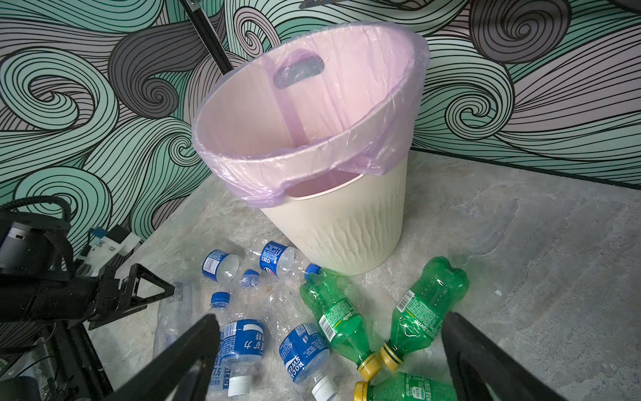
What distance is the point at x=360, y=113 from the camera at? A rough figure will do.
40 cm.
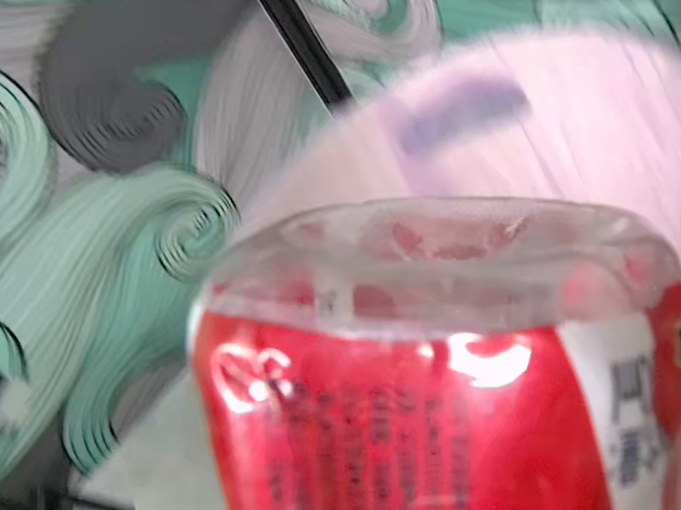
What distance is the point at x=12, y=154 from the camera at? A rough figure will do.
73 cm.
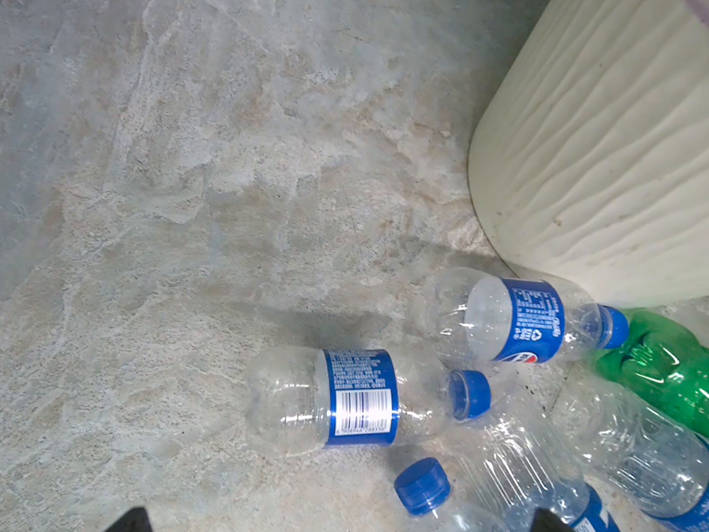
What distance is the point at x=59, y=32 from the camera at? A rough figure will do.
32 cm.
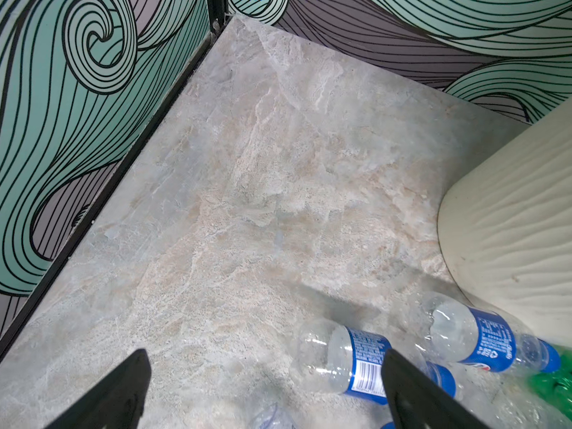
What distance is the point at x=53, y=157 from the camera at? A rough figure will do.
25 cm.
